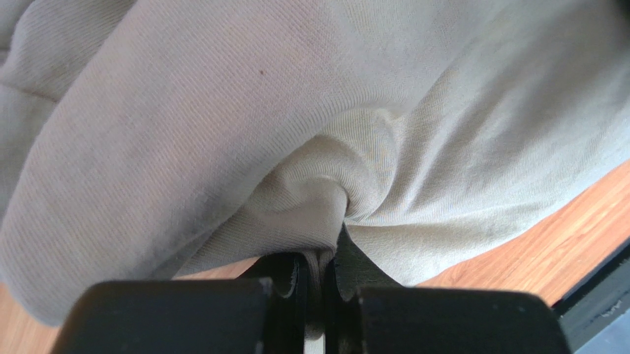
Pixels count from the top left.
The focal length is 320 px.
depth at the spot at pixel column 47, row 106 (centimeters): 10
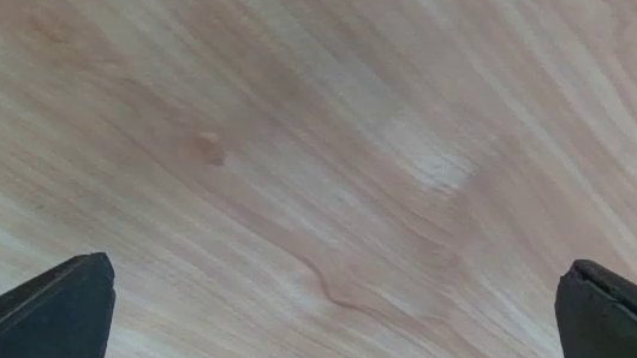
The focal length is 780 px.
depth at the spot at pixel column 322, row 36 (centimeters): 18
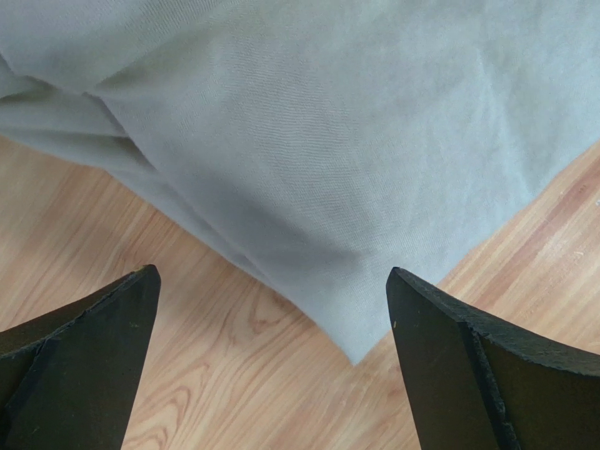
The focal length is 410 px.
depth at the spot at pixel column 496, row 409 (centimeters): 8
